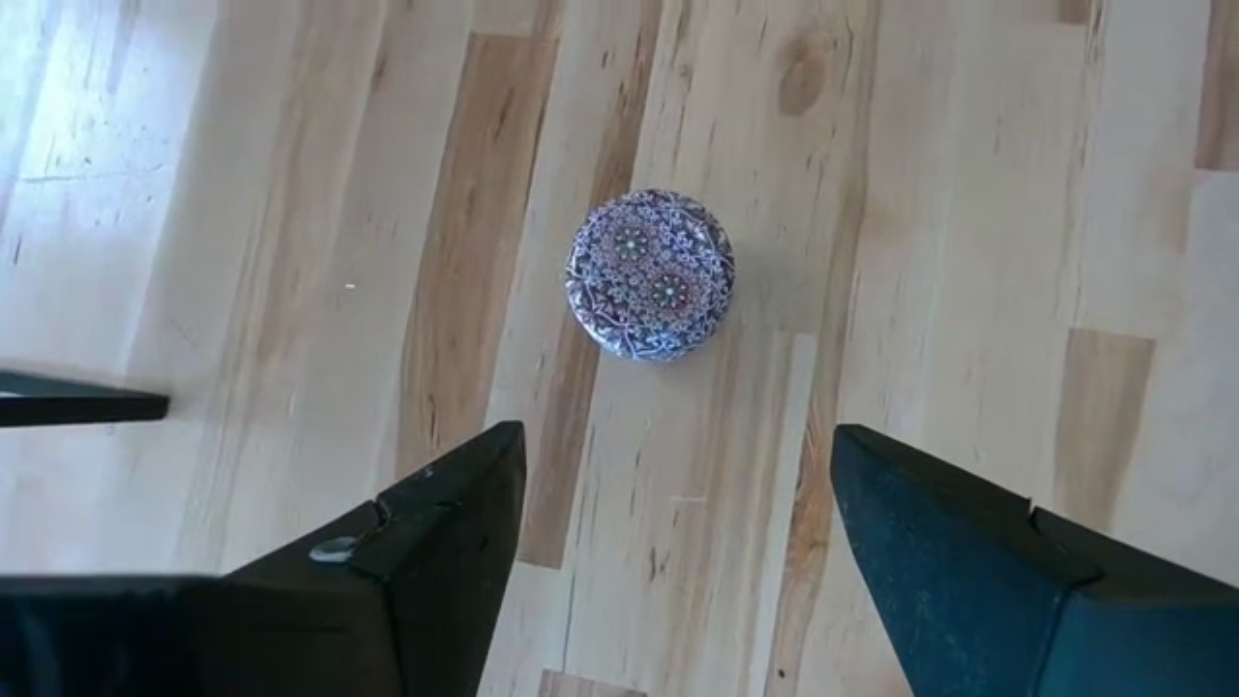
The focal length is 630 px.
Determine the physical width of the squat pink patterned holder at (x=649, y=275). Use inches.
About 2.4 in.
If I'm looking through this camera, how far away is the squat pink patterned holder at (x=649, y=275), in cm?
About 22.7 cm.
